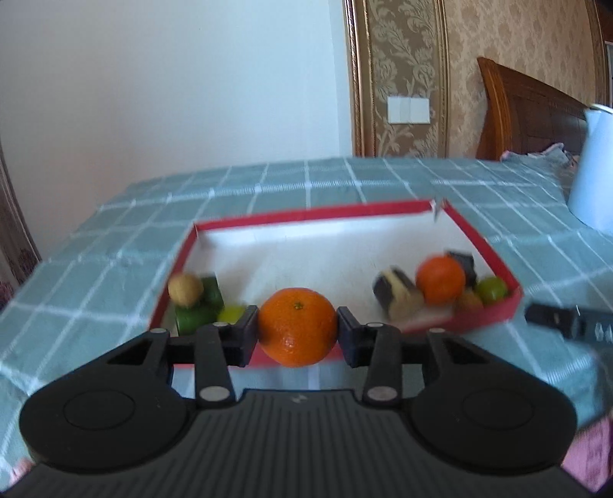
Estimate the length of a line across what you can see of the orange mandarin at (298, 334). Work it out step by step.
Real size ~ 3.9 cm
Edges: (298, 287), (298, 367)
Size in the image = 367 - 287 = 80 px
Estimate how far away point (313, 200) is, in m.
0.45
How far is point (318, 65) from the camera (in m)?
0.77
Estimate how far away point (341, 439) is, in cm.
4.6
